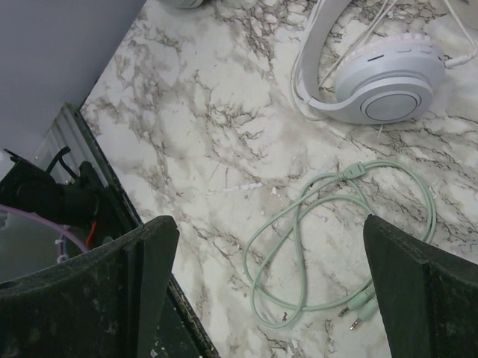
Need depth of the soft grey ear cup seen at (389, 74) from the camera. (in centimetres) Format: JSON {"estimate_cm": 24.7}
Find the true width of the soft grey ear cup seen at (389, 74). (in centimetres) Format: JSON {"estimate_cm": 8.6}
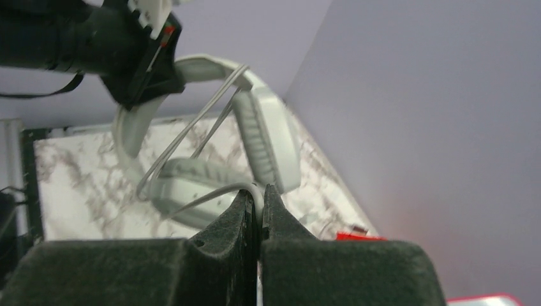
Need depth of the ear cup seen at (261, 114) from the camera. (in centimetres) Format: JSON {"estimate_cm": 26.5}
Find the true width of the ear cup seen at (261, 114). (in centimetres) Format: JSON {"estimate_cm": 5.3}
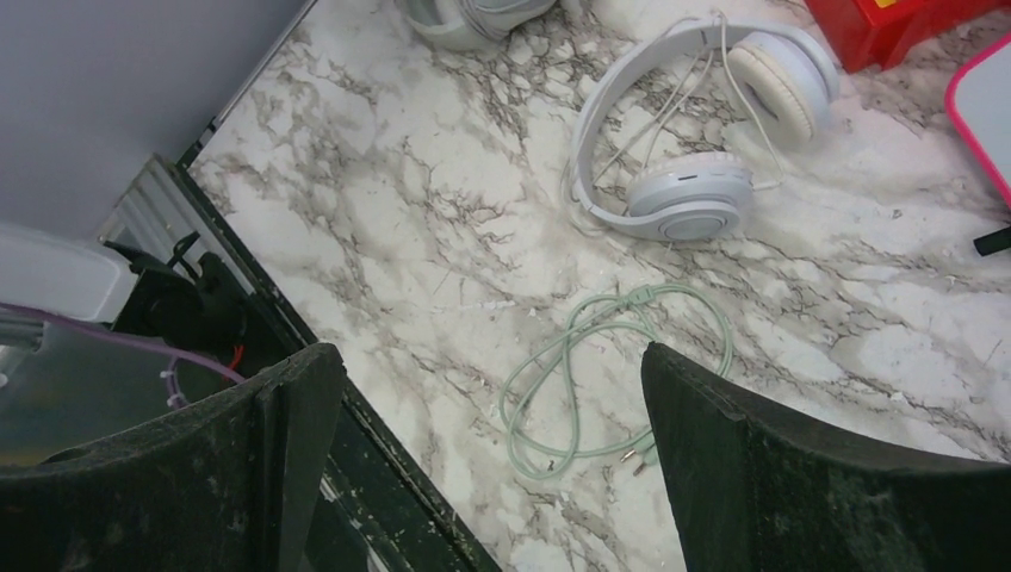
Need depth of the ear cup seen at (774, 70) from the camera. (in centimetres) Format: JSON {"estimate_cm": 35.5}
